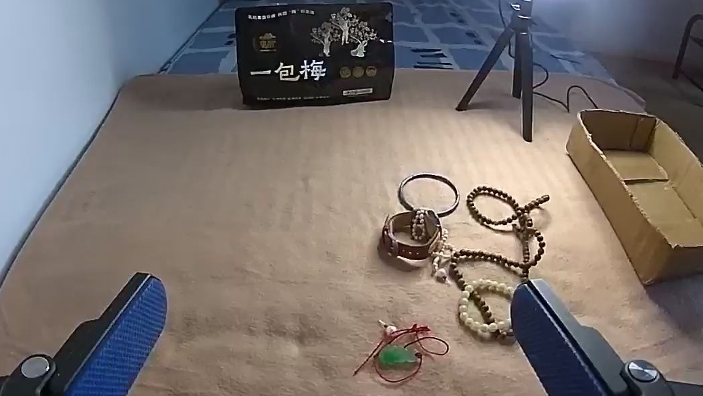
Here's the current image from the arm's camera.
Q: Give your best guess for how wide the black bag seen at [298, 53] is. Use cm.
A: Around 15.0cm across.
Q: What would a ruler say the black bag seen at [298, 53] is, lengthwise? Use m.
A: 0.233m or so.
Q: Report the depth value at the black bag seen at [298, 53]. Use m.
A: The camera is 0.595m from the black bag seen at [298, 53].
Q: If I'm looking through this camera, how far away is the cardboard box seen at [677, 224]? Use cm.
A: It's 38.7cm away.
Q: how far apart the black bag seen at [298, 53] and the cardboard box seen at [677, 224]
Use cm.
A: I get 57.8cm.
